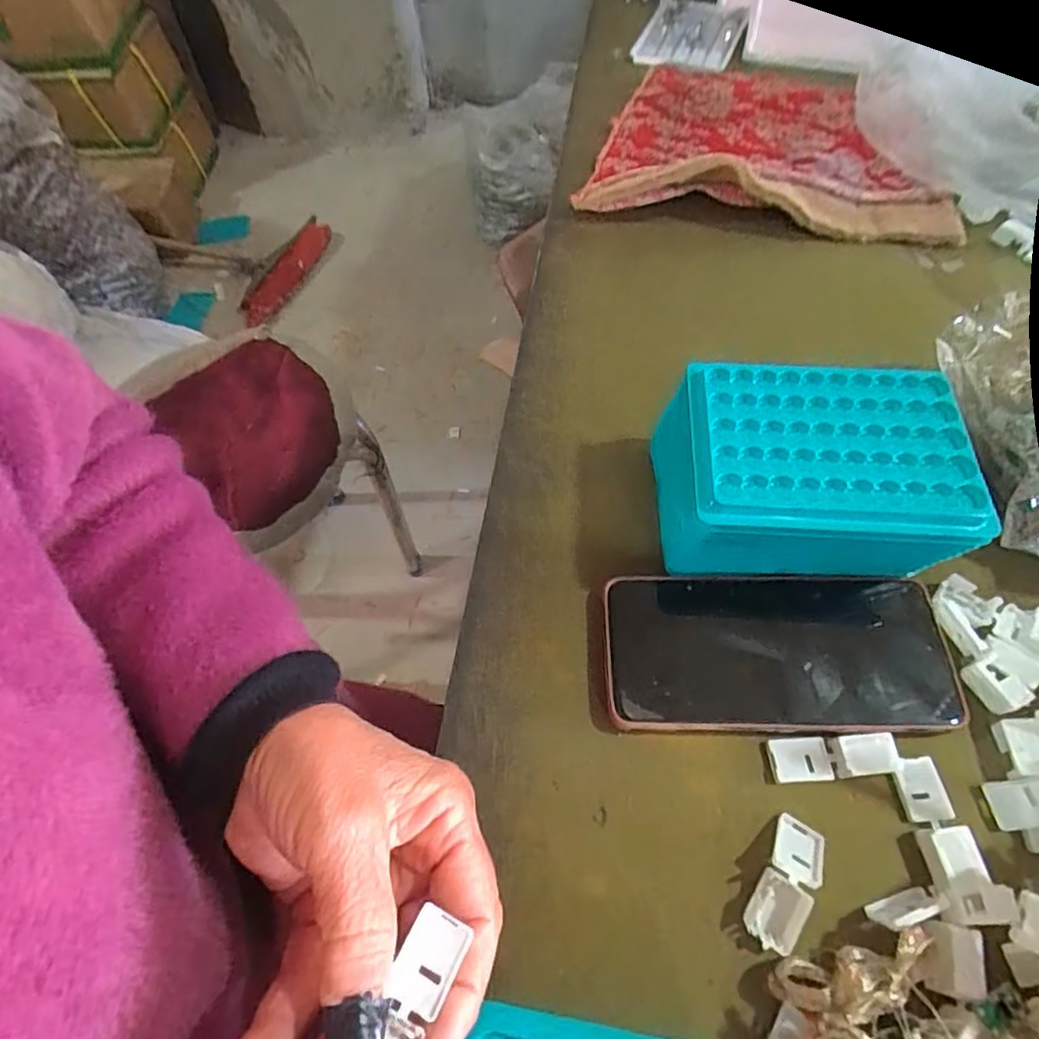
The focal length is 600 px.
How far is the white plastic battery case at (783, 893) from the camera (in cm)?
25.6
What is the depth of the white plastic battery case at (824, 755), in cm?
28.0
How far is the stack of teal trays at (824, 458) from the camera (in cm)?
31.1
